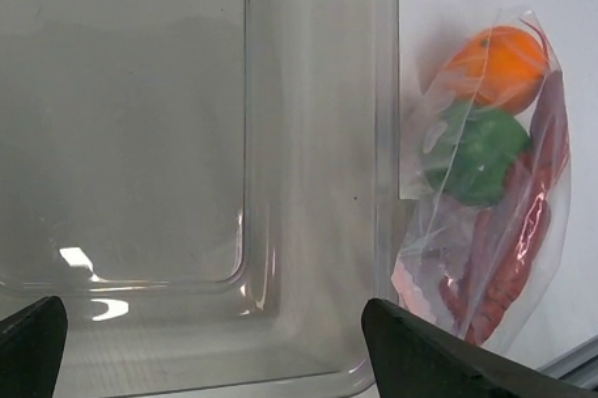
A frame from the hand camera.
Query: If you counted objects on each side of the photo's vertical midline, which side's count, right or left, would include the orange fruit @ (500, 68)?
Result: right
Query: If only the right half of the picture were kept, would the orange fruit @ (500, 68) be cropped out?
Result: no
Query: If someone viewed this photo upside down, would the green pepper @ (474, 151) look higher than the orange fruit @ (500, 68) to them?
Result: yes
